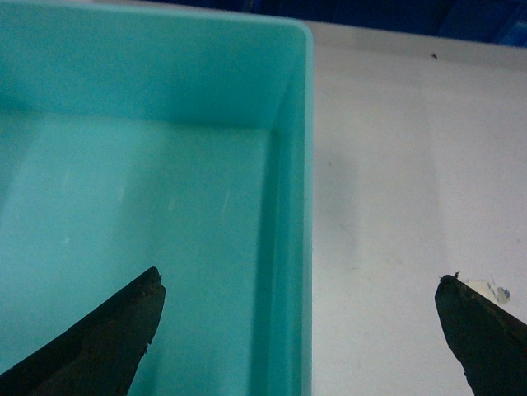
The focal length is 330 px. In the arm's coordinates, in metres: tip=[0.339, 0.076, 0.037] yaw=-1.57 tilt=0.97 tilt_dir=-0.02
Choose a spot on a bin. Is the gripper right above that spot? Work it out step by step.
Bin: pixel (141, 190)
Going straight down, the gripper lands at: (288, 299)
Offset right in the picture ≈ -0.106 m
Offset up in the picture ≈ 0.094 m
Picture right, in the arm's axes = (cos(yaw), sin(yaw)) = (cos(-1.57), sin(-1.57)) = (0.001, -1.000)
Picture up, in the arm's axes = (-sin(yaw), cos(yaw)) = (1.000, 0.001)
Move = offset right * picture right + offset up * picture up = -0.106 * (0.001, -1.000) + 0.094 * (1.000, 0.001) = (0.094, 0.106) m
Target = tip + move = (0.339, 0.076) + (0.094, 0.106) = (0.433, 0.182) m
Distance to move = sqrt(0.094^2 + 0.106^2) = 0.142 m
Lined up (within 0.02 m)? 0.142 >= 0.02, so no
